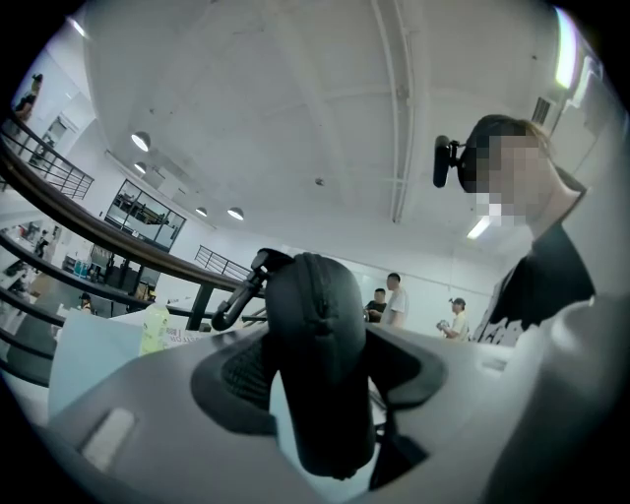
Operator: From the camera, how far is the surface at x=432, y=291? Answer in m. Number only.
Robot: 2.749
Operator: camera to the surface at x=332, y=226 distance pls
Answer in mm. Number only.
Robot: 4195
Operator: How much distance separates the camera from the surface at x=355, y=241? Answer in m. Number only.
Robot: 3.816
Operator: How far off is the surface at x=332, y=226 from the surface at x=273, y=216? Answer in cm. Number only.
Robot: 232.1
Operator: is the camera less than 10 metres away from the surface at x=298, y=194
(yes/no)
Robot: Yes
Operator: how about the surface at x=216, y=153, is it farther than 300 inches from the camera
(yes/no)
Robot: No
